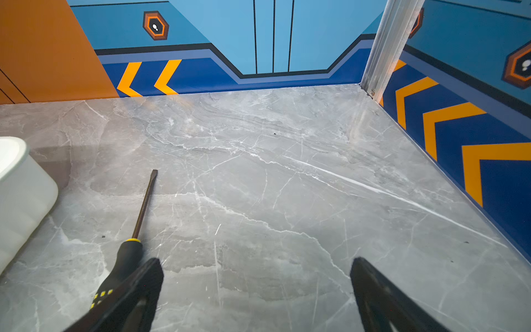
**Along the approach vector, what's the offset from the TCP to the screwdriver? Measure in mm.**
approx. 53 mm

**Is the gripper currently to the right of the screwdriver, so that it must move left? Answer yes or no.**
yes

